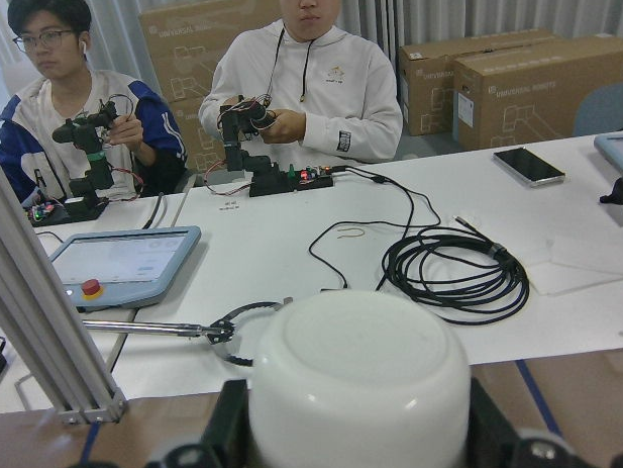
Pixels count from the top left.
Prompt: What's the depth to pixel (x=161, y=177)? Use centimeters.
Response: 136.4 centimeters

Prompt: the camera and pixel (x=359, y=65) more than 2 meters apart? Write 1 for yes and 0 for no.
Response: 0

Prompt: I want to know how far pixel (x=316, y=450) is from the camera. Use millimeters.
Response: 105 millimeters

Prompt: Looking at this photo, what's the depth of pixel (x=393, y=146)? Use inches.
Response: 53.8 inches

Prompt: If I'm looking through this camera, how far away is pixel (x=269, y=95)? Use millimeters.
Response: 1323 millimeters

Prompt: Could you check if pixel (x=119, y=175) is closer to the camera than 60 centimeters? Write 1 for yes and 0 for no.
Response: 0

